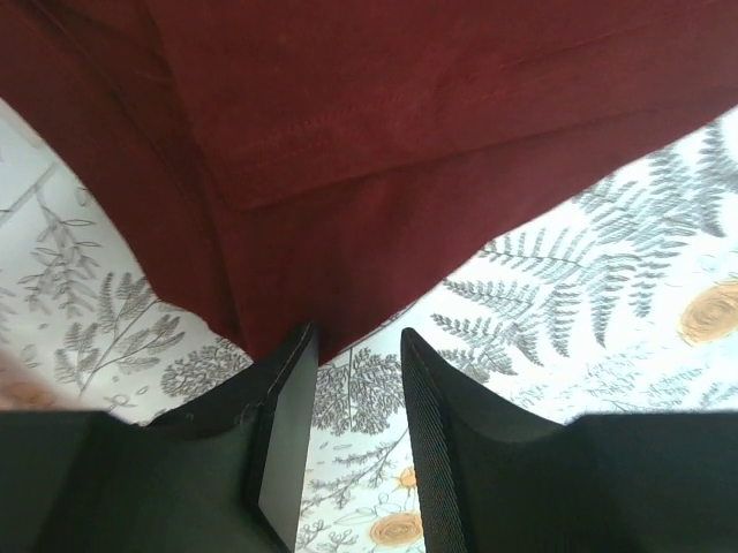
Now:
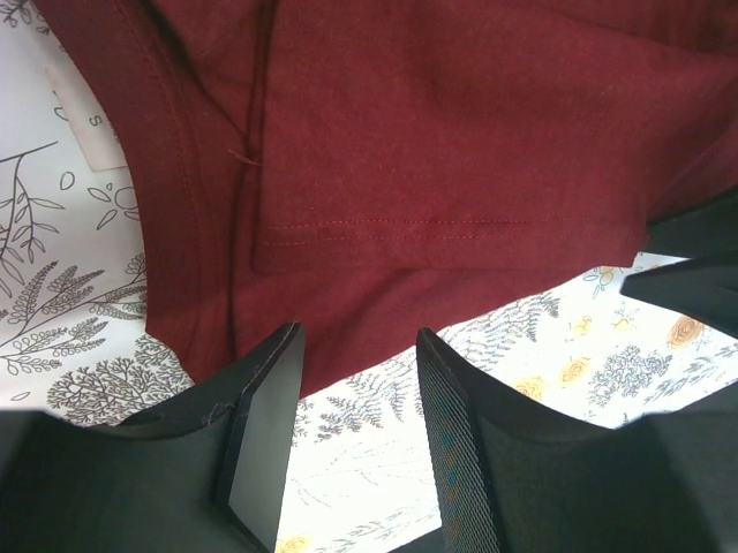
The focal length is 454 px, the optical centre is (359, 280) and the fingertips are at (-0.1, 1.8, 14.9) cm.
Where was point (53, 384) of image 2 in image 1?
[162, 377]
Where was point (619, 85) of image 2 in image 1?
out of view
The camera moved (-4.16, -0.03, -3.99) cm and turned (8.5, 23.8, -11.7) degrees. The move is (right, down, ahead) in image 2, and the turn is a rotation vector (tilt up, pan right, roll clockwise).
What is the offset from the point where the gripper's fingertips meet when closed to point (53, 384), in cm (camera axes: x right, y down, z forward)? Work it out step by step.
Match in image 1: (162, 377)
Lens distortion: small
With the camera's turn undone = (162, 377) rotated by (-8.5, -23.8, 11.7) degrees = (-186, 416)
Disparity in x = -186 - 53 = -239 px
Pixels from centre = -186 - 359 = -545 px
Depth = (focal length · move right - pixels from centre · move ahead) / disparity = (454 · (-4.16) - (-545) · (-3.99)) / (-239) = (-1888.64 - 2174.55) / (-239) = -4063.19 / (-239) = 17.0 cm
Right of the camera = (x - centre x) · depth / focal length = (53 - 359) · 17.0 / 454 = -11.5 cm
Down from the camera = (y - centre y) · depth / focal length = (384 - 280) · 17.0 / 454 = 3.9 cm
Offset = (right, down, depth) - fingertips = (-11.5, 3.9, 17.0) - (-0.1, 1.8, 14.9) = (-11.4, 2.1, 2.1) cm
Would closing now pinch that exact spot? no
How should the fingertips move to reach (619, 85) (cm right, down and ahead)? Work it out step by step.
Match in image 1: out of view, so can't triangulate
Depth by eye ≈ 16.9 cm
Right of the camera ≈ 9.8 cm
Down from the camera ≈ -7.4 cm
Offset = (right, down, depth) - fingertips = (9.8, -7.4, 16.9) - (-0.1, 1.8, 14.9) = (9.9, -9.2, 2.0) cm
Would closing now pinch that exact spot? no
